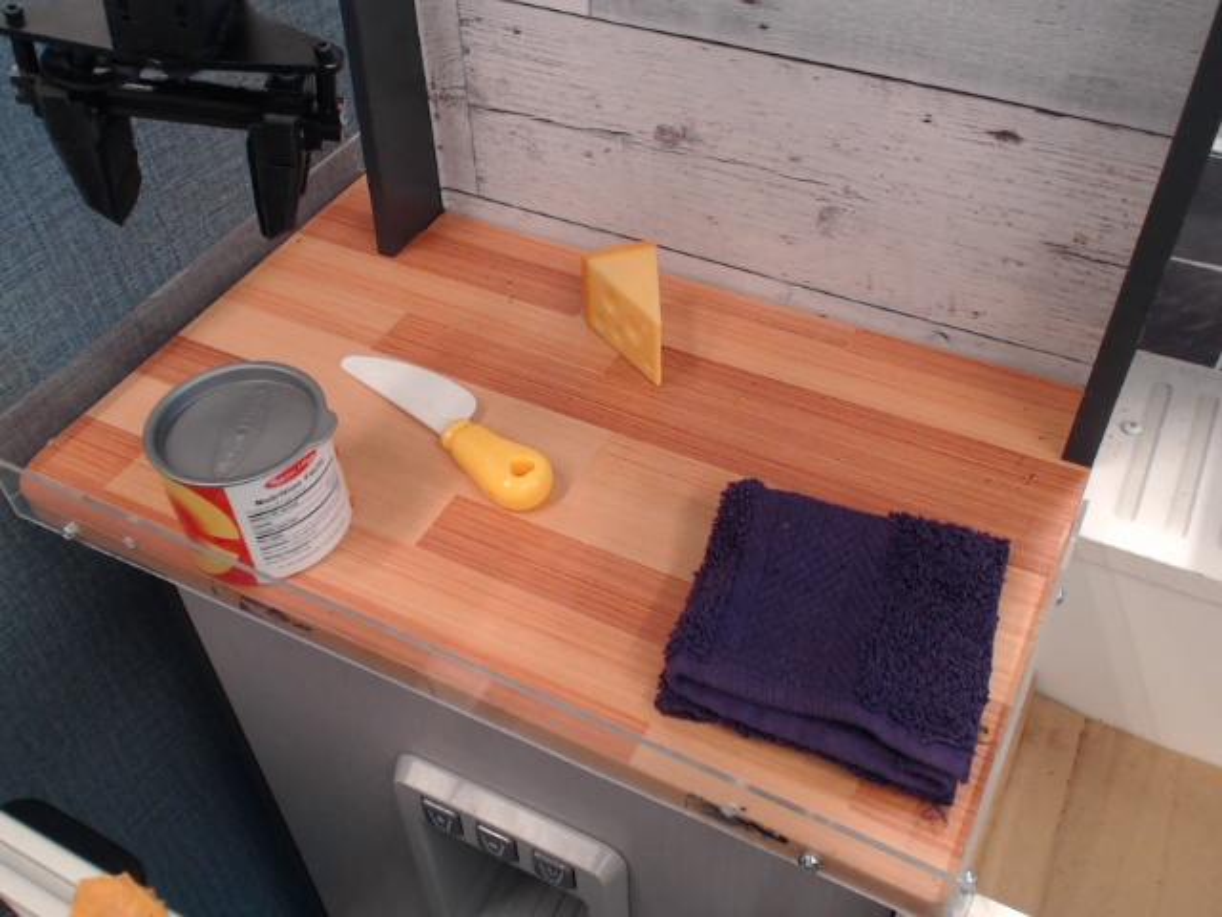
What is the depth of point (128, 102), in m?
0.361
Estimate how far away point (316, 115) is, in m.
0.363
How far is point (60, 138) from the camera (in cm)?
36.1
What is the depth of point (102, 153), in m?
0.369
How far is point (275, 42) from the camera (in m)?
0.353
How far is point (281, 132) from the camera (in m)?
0.357
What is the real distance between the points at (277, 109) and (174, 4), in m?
0.041
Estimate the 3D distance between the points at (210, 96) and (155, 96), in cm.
1.6
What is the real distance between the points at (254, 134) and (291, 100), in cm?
1.5
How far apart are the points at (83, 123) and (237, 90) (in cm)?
4.7
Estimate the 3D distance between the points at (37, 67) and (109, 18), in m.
0.042
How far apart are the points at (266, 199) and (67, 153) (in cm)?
6.1
